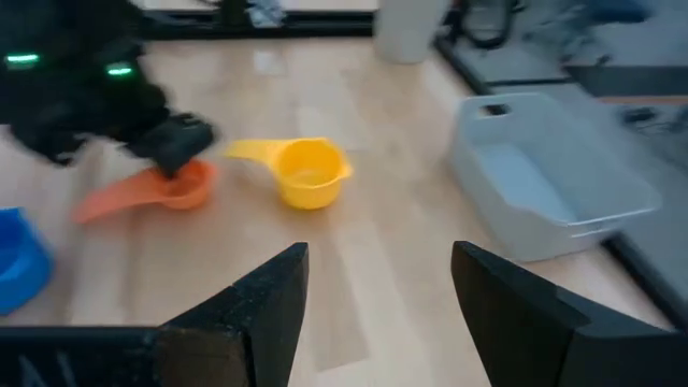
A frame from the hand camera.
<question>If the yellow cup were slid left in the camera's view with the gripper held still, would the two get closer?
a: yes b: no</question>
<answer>b: no</answer>
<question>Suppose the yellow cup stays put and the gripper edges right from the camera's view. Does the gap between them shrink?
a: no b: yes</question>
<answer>a: no</answer>
